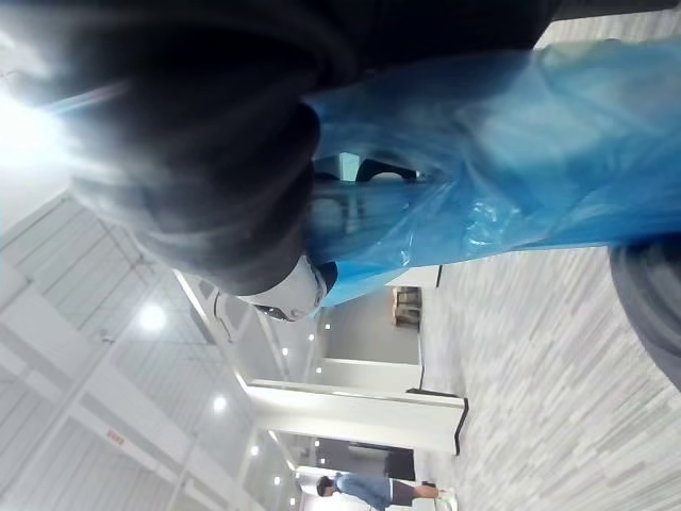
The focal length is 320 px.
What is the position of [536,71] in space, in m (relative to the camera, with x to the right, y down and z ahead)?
(0.047, -0.044, 0.073)

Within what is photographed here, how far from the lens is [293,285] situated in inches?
3.13

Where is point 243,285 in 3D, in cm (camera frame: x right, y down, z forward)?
(-1.8, 0.4, 6.6)

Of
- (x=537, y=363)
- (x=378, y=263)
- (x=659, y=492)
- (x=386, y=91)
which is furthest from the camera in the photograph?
(x=537, y=363)

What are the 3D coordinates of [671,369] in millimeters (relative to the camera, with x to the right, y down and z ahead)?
(126, 39, 116)

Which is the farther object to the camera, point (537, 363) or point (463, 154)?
point (537, 363)

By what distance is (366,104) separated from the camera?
69 millimetres

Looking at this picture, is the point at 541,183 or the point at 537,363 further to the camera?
the point at 537,363

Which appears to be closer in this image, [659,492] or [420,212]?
[420,212]

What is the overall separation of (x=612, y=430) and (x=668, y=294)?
1553 millimetres

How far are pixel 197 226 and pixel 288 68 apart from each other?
0.093 feet

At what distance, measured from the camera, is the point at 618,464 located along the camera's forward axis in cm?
112.6

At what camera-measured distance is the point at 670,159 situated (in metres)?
0.091

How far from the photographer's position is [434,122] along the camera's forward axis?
71 millimetres

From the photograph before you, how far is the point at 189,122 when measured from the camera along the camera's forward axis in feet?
0.138

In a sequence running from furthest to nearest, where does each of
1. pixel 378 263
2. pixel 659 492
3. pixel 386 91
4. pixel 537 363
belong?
1. pixel 537 363
2. pixel 659 492
3. pixel 378 263
4. pixel 386 91

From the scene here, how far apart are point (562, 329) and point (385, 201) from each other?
6.112 ft

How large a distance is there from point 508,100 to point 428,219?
3.1 cm

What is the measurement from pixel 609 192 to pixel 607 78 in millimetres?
25

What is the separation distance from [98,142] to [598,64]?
9.9 cm

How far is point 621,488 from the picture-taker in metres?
1.095

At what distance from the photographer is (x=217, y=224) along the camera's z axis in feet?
0.175

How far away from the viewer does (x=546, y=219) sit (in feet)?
0.270
